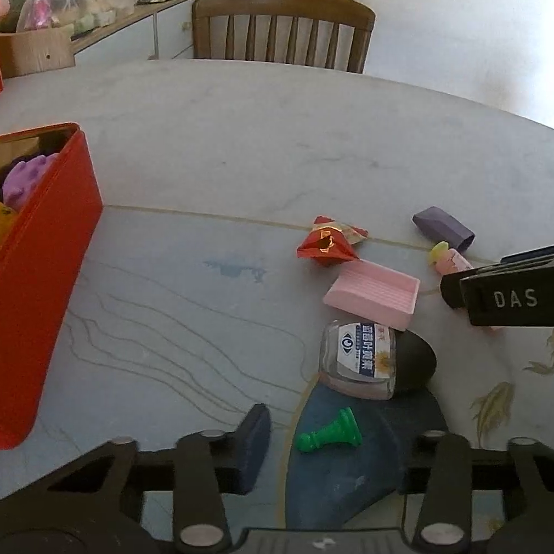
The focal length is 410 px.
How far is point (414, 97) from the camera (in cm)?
40.2
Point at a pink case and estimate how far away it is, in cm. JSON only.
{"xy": [371, 290], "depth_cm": 20.2}
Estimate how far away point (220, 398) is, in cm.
17.4
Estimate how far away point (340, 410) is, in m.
0.163
